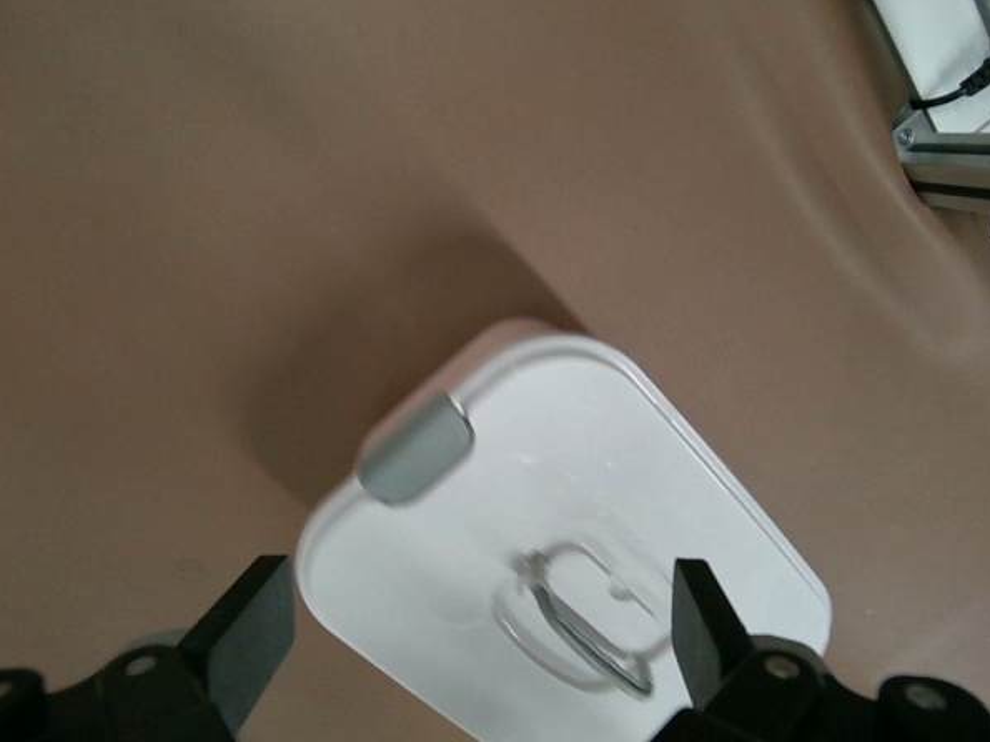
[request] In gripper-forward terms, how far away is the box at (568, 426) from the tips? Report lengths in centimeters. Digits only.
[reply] 19.2
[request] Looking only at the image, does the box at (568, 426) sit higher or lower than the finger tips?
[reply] higher
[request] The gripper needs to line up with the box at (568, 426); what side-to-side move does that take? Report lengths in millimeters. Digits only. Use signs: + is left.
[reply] -35
